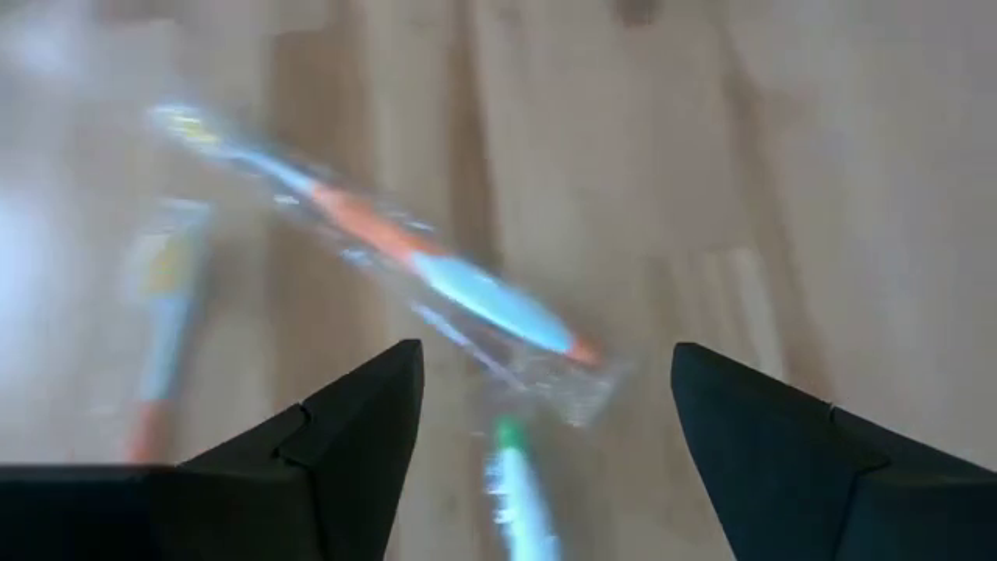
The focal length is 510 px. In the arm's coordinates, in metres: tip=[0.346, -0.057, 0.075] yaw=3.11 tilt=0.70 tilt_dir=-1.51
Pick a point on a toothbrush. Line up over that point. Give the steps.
Toothbrush: at (496, 303)
Going straight down, the gripper lands at: (548, 405)
Offset right in the image: about -0.016 m
Offset up in the image: about 0.034 m
Image right, in the arm's axes = (cos(yaw), sin(yaw)) = (cos(3.11), sin(3.11)) = (-1.000, 0.032)
Image up, in the arm's axes = (-sin(yaw), cos(yaw)) = (-0.032, -1.000)
Move = offset right * image right + offset up * image up = -0.016 * (-1.000, 0.032) + 0.034 * (-0.032, -1.000) = (0.015, -0.035) m
New position = tip + move = (0.346, -0.057) + (0.015, -0.035) = (0.361, -0.092) m
Distance to move = sqrt(0.015^2 + (-0.035)^2) = 0.038 m
Lined up before the move (within 0.02 m)? 0.038 >= 0.02, so no
